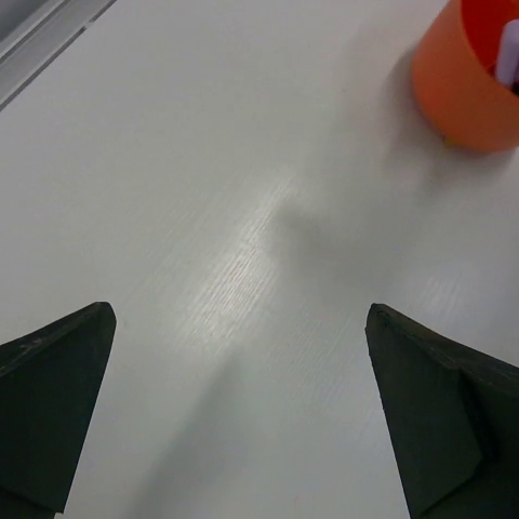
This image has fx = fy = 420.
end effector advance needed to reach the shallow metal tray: No shallow metal tray visible.
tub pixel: (x=479, y=97)
